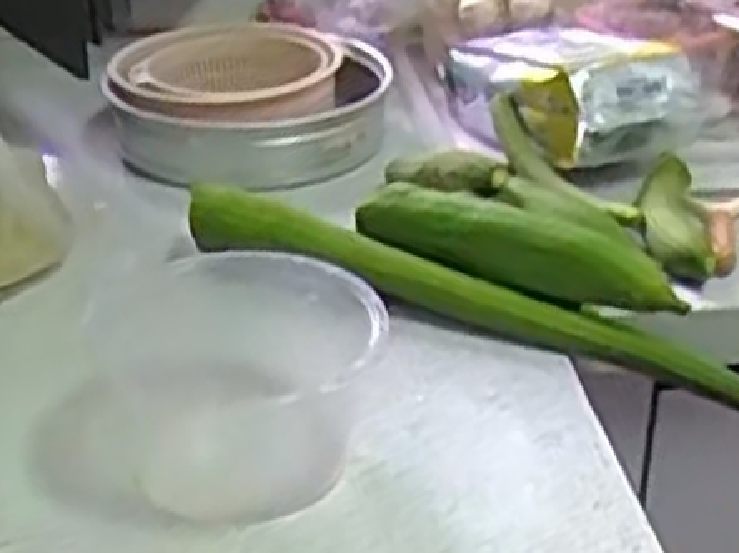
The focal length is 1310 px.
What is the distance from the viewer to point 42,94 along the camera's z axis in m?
1.333

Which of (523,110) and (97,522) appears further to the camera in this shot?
(523,110)

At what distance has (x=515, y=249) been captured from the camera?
0.888 m

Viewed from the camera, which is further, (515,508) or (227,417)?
(227,417)

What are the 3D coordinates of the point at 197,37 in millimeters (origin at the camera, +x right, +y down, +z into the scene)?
(-165, -228, 1245)

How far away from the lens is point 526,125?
1.116 metres

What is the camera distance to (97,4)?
104.6 centimetres

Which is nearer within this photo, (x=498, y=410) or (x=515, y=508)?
(x=515, y=508)

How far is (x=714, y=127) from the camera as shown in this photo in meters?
1.217

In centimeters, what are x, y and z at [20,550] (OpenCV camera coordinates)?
(-18.7, 14.7, 69.0)

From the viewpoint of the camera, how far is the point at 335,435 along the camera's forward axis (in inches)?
30.48

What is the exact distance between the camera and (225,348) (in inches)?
33.35

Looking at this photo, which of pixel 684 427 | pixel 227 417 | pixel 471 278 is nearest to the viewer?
pixel 227 417

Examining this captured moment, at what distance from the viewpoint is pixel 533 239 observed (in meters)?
0.883

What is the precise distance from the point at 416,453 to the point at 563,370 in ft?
0.445

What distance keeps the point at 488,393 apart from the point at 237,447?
16.4 cm

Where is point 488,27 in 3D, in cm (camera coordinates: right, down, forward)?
(10.9, -23.0, 123.1)

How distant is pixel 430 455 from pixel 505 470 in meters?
0.044

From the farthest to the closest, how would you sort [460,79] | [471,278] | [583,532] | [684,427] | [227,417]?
[460,79] > [684,427] > [471,278] > [227,417] > [583,532]

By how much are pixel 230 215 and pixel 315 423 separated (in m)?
0.219

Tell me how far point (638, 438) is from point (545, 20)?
0.423m

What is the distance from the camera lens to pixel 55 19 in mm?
1025

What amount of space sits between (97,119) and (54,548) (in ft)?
2.003
